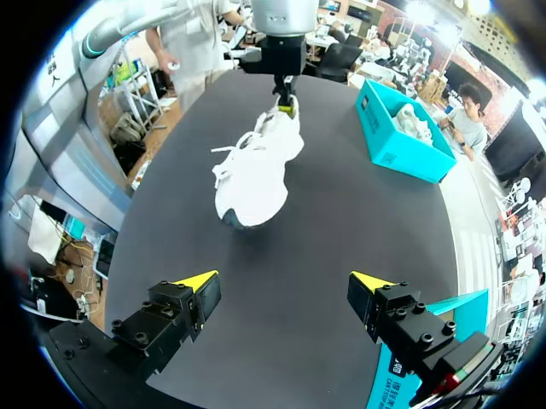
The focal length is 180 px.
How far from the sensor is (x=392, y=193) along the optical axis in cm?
43.7

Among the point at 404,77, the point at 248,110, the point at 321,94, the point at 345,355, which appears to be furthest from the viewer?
the point at 404,77

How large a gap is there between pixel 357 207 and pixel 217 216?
12.51 inches

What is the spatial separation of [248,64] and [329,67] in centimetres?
159.2

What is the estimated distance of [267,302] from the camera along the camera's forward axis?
295 millimetres

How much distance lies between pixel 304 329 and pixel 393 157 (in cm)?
49.2

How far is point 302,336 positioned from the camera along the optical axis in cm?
27.0

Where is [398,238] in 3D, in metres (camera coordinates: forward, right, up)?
(0.379, 0.283, -0.071)

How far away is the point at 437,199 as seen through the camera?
0.459m

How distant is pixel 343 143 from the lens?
502 mm

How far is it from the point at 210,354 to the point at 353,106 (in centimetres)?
92.1

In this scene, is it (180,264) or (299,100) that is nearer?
(180,264)

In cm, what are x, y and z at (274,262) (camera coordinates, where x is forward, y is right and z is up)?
(32.9, -2.0, -10.1)

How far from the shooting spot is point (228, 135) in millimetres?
468

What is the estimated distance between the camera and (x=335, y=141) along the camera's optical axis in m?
0.502

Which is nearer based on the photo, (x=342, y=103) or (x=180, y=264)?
(x=180, y=264)

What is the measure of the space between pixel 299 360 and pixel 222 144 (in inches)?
21.27

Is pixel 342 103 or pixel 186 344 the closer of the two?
pixel 186 344

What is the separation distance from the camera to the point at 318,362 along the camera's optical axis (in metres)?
0.245

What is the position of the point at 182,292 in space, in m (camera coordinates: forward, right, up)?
(0.067, -0.047, -0.038)

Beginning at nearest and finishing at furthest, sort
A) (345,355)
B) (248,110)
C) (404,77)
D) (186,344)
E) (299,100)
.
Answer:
(186,344) → (345,355) → (248,110) → (299,100) → (404,77)

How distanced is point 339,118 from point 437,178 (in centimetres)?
41.9

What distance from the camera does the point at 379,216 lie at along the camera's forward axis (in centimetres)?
39.9
